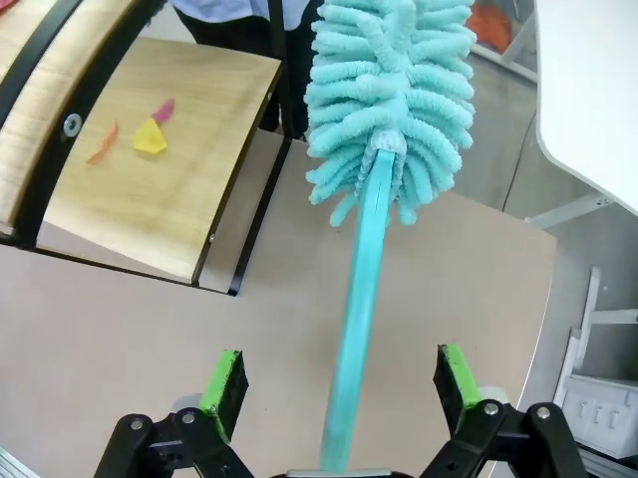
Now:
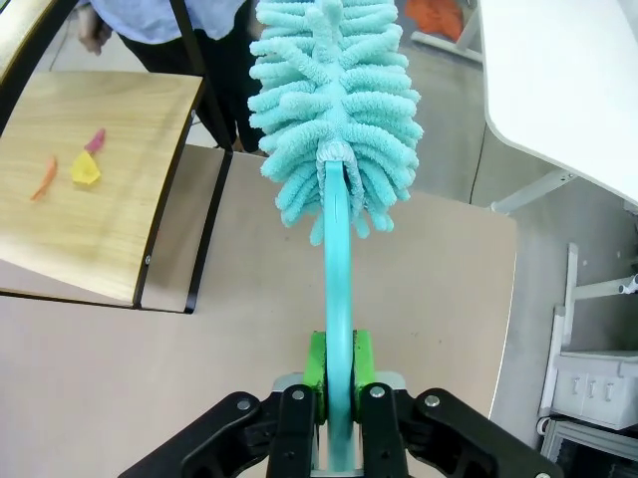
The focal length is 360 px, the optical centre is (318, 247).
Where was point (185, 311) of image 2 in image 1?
[229, 292]
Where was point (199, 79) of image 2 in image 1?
[278, 62]
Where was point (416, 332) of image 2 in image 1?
[453, 337]
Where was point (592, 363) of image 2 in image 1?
[601, 390]
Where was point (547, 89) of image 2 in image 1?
[596, 113]
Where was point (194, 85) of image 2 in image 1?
[273, 67]
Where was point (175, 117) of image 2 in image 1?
[252, 97]
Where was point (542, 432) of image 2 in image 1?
hidden
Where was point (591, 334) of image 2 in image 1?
[603, 360]
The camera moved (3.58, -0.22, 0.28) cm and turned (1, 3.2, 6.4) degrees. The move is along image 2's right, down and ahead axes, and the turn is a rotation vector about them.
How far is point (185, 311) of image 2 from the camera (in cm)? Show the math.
Match in image 1: (229, 292)
Lens distortion: too large to triangulate
Depth by eye ≈ 39.8 cm
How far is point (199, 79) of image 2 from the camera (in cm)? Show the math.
Match in image 1: (278, 62)
Lens distortion: too large to triangulate
Depth by eye ≈ 28.0 cm
